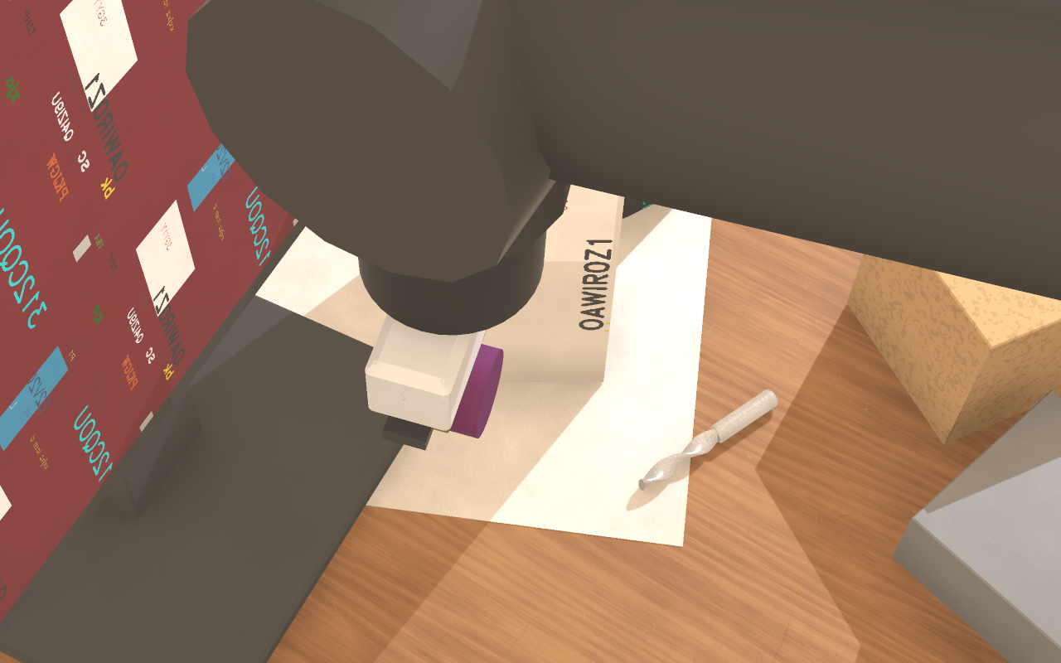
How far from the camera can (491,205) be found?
394 millimetres

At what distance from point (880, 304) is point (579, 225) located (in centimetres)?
19.3

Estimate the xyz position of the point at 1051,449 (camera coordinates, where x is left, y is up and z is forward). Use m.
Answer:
(-0.247, -0.056, 0.728)

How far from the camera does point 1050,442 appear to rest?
730mm

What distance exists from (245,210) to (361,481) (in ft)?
0.486

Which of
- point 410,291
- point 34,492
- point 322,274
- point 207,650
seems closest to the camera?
point 410,291

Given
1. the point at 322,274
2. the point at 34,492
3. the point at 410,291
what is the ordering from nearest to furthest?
the point at 410,291 < the point at 34,492 < the point at 322,274

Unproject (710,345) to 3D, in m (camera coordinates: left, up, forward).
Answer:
(-0.095, -0.007, 0.808)

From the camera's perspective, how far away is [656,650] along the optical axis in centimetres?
71.3

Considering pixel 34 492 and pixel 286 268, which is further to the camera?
pixel 286 268

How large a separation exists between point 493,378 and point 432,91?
0.817 ft

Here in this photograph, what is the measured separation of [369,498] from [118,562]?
122 mm

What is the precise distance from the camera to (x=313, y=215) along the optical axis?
444mm

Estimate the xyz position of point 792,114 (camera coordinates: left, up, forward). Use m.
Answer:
(-0.060, 0.049, 0.349)

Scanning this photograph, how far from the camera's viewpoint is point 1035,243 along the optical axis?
1.093ft

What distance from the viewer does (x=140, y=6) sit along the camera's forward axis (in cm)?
54.4

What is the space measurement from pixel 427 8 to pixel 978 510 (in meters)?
0.441

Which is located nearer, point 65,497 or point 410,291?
point 410,291

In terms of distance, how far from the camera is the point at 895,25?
1.111 ft

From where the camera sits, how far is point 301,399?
2.535ft

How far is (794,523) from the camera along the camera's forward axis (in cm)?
75.1

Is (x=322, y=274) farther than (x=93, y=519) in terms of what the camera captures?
Yes

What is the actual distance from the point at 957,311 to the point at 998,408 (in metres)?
0.078
